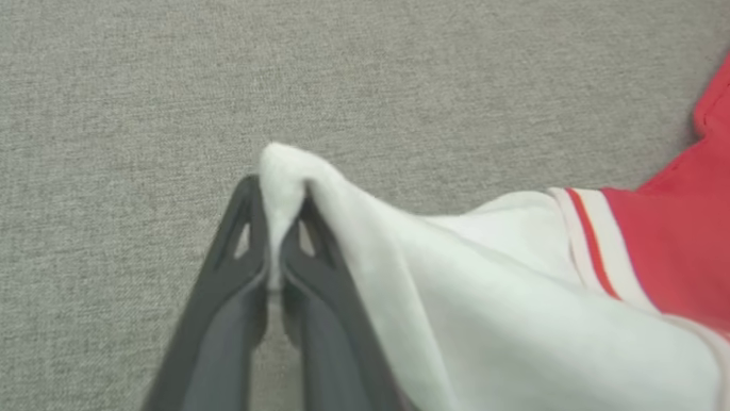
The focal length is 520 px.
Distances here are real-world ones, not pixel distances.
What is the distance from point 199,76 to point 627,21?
0.192 m

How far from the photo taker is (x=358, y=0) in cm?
22.9

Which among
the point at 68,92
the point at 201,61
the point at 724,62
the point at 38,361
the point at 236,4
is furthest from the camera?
the point at 724,62

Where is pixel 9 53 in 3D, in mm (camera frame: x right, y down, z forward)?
(-138, -59, 175)

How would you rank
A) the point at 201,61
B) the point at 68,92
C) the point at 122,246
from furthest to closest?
the point at 201,61
the point at 68,92
the point at 122,246

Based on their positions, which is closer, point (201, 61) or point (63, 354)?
point (63, 354)

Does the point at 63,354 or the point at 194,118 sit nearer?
the point at 63,354

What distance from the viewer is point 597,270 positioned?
0.165 m

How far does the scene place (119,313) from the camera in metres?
0.135

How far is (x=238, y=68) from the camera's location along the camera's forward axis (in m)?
0.192

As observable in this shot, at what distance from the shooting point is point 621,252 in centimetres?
17.1

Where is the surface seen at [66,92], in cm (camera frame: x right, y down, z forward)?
(-10.8, -4.1, 17.0)

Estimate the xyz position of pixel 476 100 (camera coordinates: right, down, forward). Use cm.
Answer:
(4.1, -4.0, 20.4)

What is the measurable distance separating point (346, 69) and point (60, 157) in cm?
11.0

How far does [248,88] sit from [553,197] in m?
0.109

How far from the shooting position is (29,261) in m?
0.136

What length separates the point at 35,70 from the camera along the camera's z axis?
173 mm

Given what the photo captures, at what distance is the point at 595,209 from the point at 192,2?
0.563ft

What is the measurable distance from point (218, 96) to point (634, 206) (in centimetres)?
14.1

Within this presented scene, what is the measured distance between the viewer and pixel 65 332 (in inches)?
5.09

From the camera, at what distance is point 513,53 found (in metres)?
0.223

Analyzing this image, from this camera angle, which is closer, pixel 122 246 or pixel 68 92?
pixel 122 246

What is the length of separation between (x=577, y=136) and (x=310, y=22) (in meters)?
0.110
